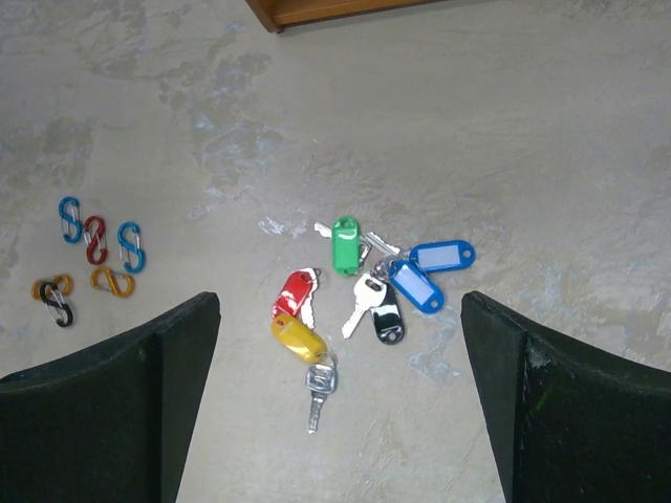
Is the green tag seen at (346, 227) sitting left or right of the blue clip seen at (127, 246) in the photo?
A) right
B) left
A) right
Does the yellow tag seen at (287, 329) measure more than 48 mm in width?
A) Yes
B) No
B) No
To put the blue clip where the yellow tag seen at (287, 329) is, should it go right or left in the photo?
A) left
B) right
B) right
